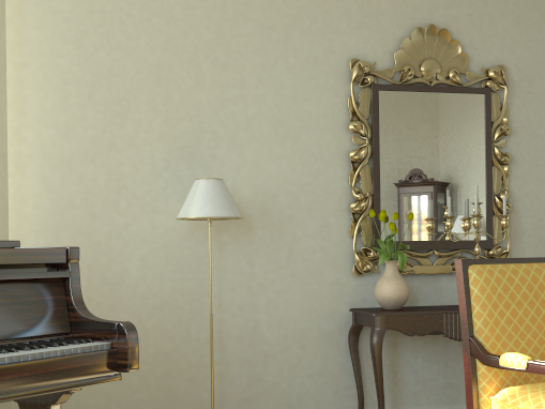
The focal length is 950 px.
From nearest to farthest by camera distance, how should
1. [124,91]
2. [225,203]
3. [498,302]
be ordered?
1. [498,302]
2. [225,203]
3. [124,91]

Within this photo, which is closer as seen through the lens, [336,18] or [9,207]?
[9,207]

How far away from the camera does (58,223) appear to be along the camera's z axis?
220 inches

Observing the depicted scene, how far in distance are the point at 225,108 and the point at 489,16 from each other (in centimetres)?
188

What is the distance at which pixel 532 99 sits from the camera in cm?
626

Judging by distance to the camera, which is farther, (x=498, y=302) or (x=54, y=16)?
(x=54, y=16)

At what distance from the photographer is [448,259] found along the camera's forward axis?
19.8 feet

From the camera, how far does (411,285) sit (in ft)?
19.7

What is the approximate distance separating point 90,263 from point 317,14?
207 cm

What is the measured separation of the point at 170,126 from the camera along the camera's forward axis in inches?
226

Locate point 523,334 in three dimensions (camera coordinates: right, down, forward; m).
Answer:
(1.06, 0.55, 3.95)

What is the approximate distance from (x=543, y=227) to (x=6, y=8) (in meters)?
3.60

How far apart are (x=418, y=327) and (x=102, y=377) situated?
2.82 metres

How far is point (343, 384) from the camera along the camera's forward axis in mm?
5880

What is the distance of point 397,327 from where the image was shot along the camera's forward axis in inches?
214

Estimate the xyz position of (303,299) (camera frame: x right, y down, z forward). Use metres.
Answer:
(0.19, 0.59, 5.86)

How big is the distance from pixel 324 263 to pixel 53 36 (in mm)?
2088

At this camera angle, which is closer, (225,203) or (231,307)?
(225,203)

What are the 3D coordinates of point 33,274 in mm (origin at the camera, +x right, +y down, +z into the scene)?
(-748, 222, 3038)

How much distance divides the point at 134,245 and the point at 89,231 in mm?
269

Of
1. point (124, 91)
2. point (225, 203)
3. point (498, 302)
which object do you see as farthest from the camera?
point (124, 91)

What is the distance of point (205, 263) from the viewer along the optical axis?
18.8 feet

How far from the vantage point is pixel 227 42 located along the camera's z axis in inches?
230
